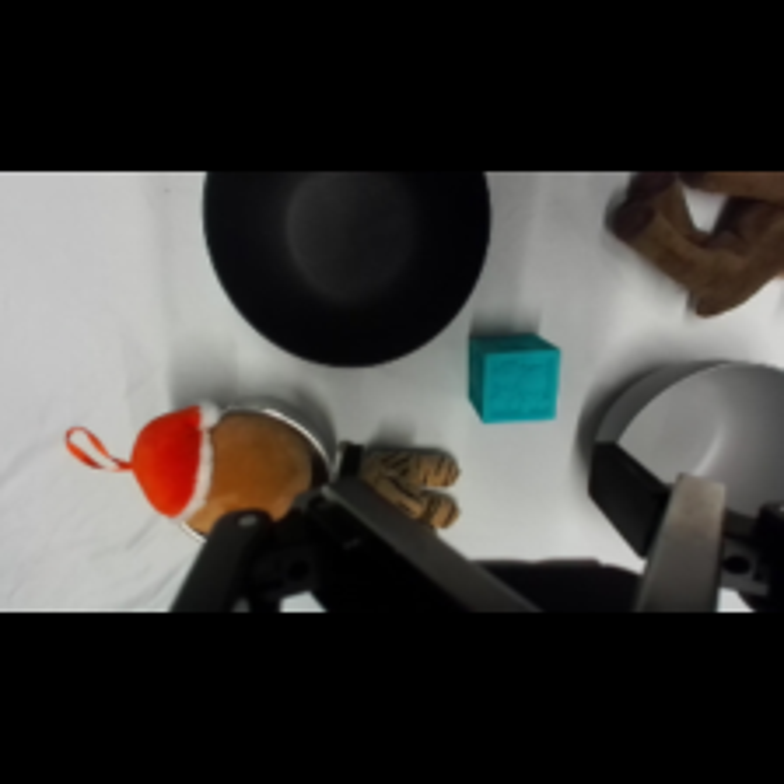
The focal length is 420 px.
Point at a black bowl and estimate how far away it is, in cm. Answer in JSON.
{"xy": [337, 267], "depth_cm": 32.5}
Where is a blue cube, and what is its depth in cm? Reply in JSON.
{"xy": [512, 379], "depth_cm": 31.1}
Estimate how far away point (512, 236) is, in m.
0.327
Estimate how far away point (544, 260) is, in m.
0.334
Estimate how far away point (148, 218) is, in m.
0.307
